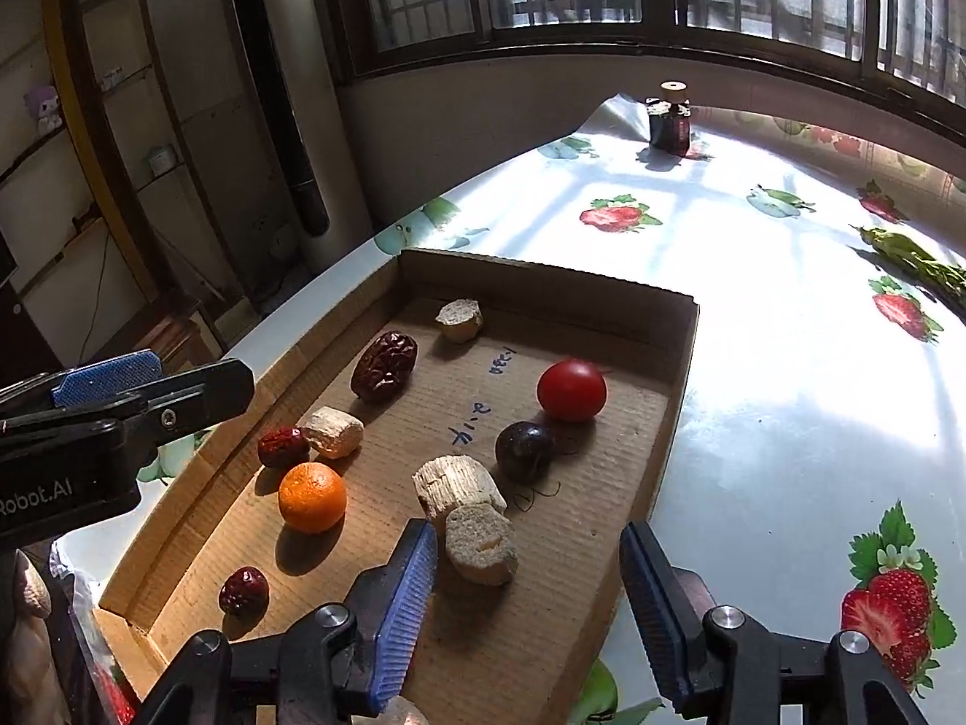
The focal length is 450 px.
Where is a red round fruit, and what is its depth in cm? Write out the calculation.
Location: (570, 391)
Edge pixels: (539, 382), (606, 399)
Size in the image = √((606 − 539)² + (399 − 382)²) = 69 px
Physical size ≈ 3.2 cm
Depth = focal length × physical size / size in the image = 450 × 3.2 / 69 = 20.9 cm
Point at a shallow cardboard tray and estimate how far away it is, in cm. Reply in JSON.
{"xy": [501, 661], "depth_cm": 14.6}
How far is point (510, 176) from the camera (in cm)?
41.4
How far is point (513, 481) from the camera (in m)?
0.195
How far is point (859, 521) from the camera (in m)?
0.161
